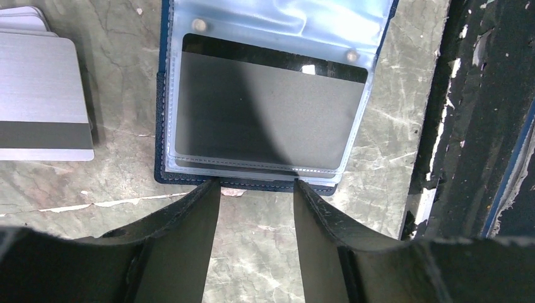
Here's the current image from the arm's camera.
Query: I need to line up with the black rail near x=467, y=126. How far sideways? Give it in inches.
Result: 5.1 in right
Query: Robot, is the card holder near x=277, y=22 under 2 in from your finger tips?
Result: no
Query: how far do the fingers have to go forward to get to the black rail near x=467, y=126
Give it in inches.
Result: roughly 1.5 in
